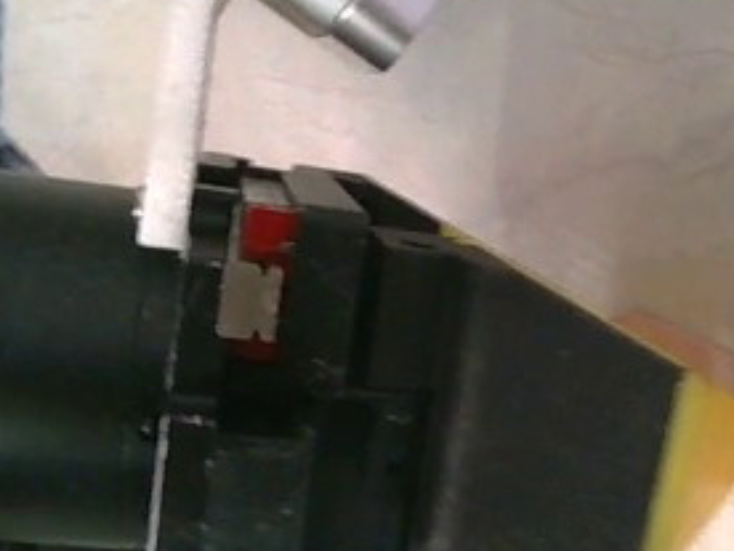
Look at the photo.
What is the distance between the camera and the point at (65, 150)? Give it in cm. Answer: 46.7
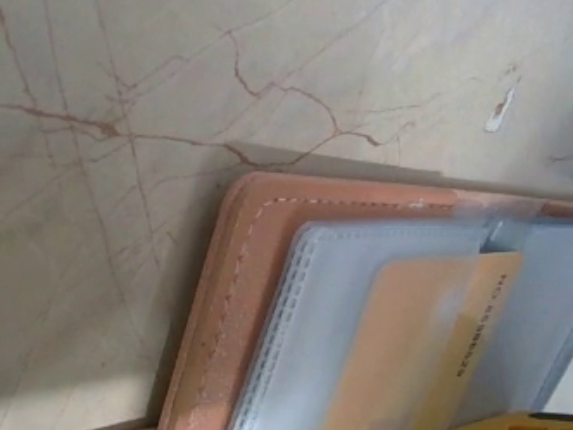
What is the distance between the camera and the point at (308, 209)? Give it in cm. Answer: 9.9
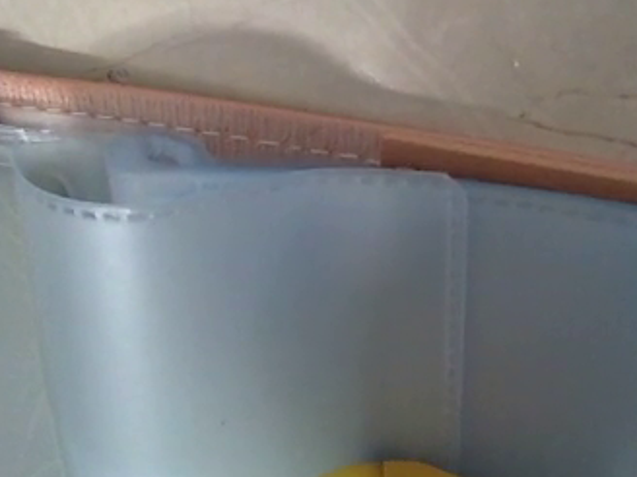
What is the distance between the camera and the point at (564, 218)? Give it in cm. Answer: 7.1
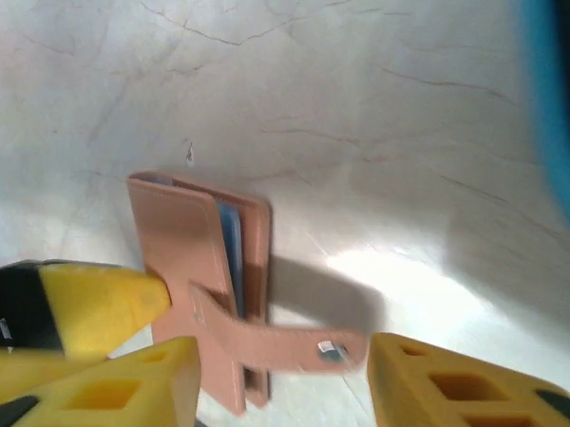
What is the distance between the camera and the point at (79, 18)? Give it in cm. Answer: 19.0
